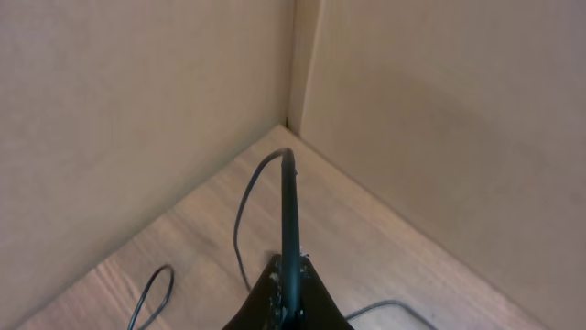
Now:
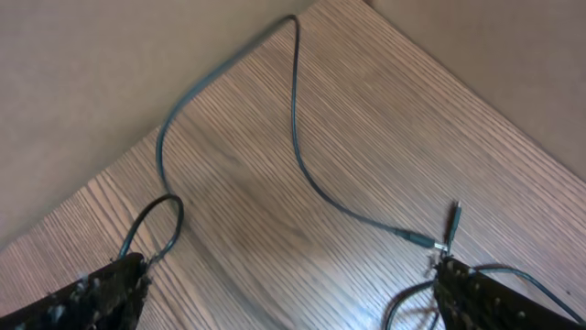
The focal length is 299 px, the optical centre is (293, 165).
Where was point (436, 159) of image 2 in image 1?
[344, 234]
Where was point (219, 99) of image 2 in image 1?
[199, 201]
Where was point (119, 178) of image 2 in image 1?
[123, 260]
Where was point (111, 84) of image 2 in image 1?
[131, 195]
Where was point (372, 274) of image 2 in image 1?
hidden
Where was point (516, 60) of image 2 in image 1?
[377, 173]
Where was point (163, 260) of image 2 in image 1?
[155, 321]
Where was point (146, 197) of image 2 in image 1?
[144, 273]
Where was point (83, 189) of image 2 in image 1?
[93, 271]
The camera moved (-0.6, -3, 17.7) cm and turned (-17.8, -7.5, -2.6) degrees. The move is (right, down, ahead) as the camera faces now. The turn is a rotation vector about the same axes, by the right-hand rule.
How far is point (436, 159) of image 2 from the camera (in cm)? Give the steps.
Same point in image 1: (344, 234)
Lens distortion: small
Corrected for the turn = (344, 234) rotated by (17.8, 7.5, 2.6) degrees = (383, 144)
Parallax in x = 383 − 436 = -53 px
Pixels from centre = 383 − 293 = 90 px
Depth = (focal length × move right − pixels from centre × move ahead) ÷ parallax = (299 × (-0.6) − 90 × 17.7) ÷ (-53) = (-179.4 − 1593) ÷ (-53) = -1772.4 ÷ (-53) = 33.4 cm
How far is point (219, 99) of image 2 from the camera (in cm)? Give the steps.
Same point in image 1: (199, 201)
Lens distortion: small
Corrected for the turn = (199, 201) rotated by (17.8, 7.5, 2.6) degrees = (240, 104)
Parallax in x = 240 − 219 = 21 px
Pixels from centre = 240 − 293 = -53 px
Depth = (focal length × move right − pixels from centre × move ahead) ÷ parallax = (299 × (-0.6) − (-53) × 17.7) ÷ 21 = (-179.4 − (-938.1)) ÷ 21 = 758.7 ÷ 21 = 36.1 cm
